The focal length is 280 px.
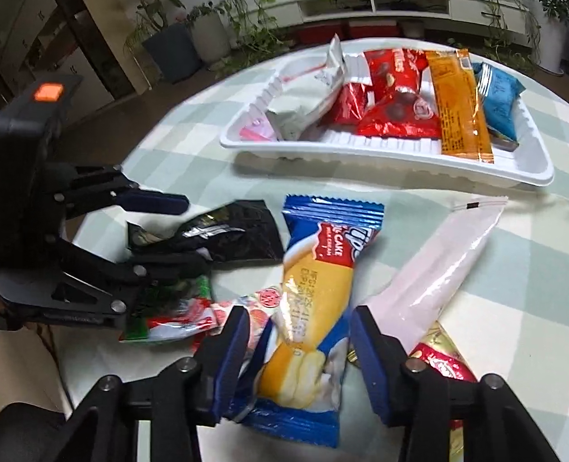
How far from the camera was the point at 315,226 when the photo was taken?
0.136 metres

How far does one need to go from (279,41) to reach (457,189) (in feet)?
6.277

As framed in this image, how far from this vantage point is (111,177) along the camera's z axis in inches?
6.92

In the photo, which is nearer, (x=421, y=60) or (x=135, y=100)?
(x=421, y=60)

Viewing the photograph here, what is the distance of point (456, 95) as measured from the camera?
6.58 inches

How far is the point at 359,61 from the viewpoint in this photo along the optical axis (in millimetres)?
268

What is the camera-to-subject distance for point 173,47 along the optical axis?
5.712 ft

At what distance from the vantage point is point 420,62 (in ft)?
0.630

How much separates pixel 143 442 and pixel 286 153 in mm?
239

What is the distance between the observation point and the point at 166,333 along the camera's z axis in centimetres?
13.4

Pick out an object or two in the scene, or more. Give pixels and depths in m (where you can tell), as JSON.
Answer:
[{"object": "long pink packet", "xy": [446, 263], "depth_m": 0.115}, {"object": "white tray", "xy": [387, 159], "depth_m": 0.167}, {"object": "blue cake packet", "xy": [315, 290], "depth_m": 0.118}, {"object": "gold-red packet", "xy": [441, 362]}]

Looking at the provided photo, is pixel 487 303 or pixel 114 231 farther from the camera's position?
pixel 114 231

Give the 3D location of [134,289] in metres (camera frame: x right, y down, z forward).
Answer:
(-0.082, 0.031, 0.132)

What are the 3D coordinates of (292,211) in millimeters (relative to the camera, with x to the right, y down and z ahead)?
(4, -11, 146)

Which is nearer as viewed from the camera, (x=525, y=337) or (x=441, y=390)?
(x=441, y=390)

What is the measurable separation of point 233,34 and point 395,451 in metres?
2.347

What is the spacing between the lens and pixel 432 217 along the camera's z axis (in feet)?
0.502
